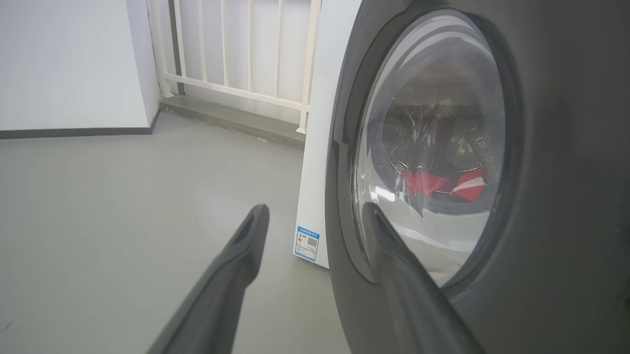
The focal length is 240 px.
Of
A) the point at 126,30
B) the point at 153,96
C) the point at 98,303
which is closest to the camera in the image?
the point at 98,303

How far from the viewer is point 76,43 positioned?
105.9cm

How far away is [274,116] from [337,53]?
1023 millimetres

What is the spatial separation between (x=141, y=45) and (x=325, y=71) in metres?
1.301

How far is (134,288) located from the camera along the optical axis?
0.590 metres

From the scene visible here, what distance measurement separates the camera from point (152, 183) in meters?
0.986

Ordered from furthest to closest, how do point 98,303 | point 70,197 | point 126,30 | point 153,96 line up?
point 153,96
point 126,30
point 70,197
point 98,303

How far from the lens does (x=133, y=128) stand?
131.6 cm

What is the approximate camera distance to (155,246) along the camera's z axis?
28.13 inches

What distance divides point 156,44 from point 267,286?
1.475 meters

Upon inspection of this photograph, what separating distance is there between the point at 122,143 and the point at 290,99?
0.945m

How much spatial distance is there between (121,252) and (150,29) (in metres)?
1.247

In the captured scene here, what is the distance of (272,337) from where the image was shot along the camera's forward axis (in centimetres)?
52.6

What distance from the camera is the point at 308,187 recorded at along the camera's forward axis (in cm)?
58.3

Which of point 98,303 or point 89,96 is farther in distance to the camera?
point 89,96

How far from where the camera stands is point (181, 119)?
1561mm

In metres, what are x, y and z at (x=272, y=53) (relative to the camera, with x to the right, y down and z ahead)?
(-0.207, -0.594, 1.175)

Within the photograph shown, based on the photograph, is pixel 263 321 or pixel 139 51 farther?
pixel 139 51

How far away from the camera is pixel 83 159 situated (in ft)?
3.597

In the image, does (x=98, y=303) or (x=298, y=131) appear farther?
(x=298, y=131)

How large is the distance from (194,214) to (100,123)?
0.949 meters

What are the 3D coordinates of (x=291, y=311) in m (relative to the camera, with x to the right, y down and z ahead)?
(-0.058, 0.342, 0.584)

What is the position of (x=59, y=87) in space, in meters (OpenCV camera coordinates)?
(-1.291, -0.437, 1.125)
